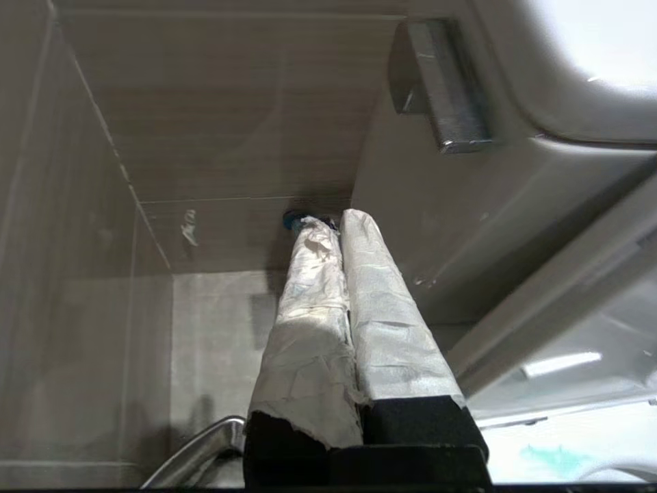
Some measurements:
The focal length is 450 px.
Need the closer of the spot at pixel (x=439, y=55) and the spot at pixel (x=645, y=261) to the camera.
spot at pixel (x=645, y=261)
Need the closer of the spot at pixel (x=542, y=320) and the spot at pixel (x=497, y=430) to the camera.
spot at pixel (x=542, y=320)
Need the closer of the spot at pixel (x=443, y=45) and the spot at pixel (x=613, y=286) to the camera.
spot at pixel (x=613, y=286)
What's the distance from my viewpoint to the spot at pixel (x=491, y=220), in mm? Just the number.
236
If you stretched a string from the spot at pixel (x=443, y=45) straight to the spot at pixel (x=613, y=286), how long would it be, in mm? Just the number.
147
